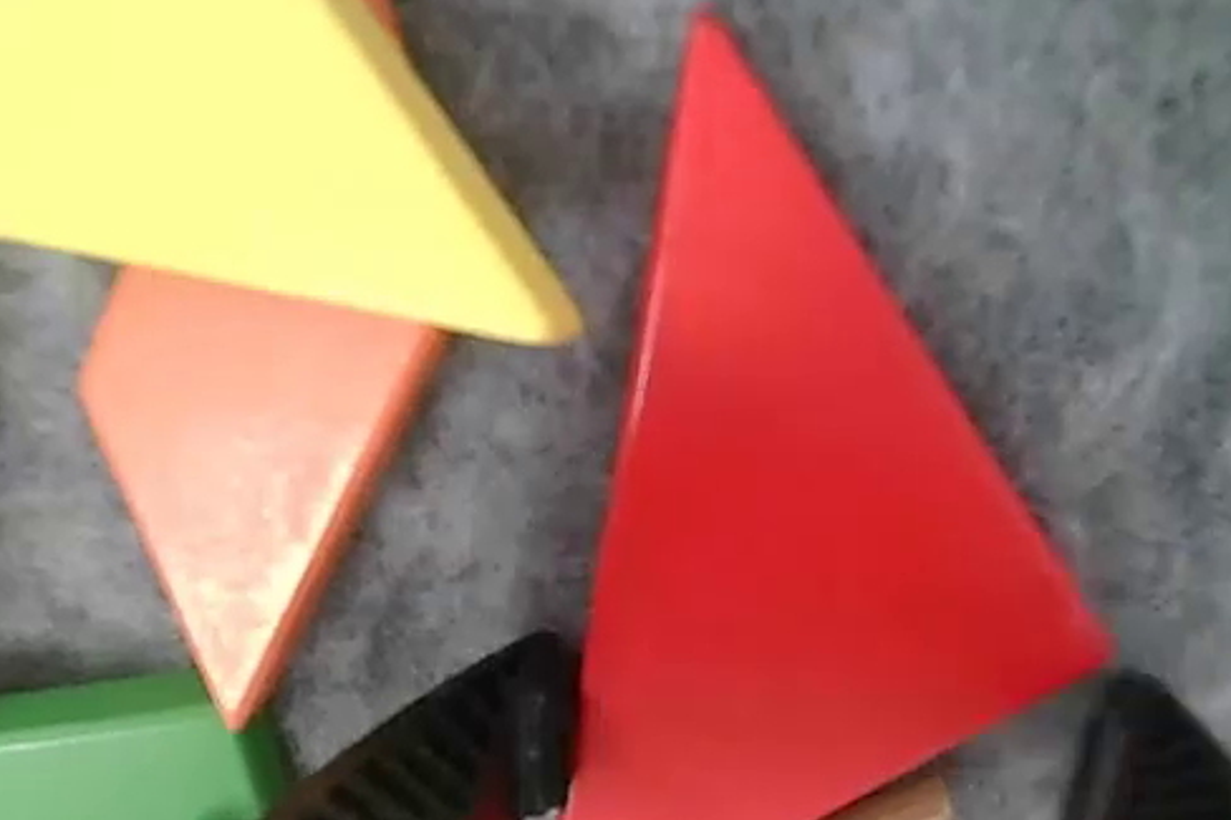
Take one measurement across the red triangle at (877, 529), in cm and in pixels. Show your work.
Real size: about 4.1 cm
Edge pixels: (615, 484), (1062, 561)
Apparent size = sqrt((1062 - 615)^2 + (561 - 484)^2) = 454 px
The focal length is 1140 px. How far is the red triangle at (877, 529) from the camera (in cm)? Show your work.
Depth = focal length * real size / apparent size = 1140 * 4.1 / 454 = 10.3 cm
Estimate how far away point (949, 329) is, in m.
0.10
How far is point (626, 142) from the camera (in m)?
0.10
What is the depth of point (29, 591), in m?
0.12
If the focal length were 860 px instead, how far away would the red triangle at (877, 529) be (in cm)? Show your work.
Depth = focal length * real size / apparent size = 860 * 4.1 / 454 = 7.8 cm
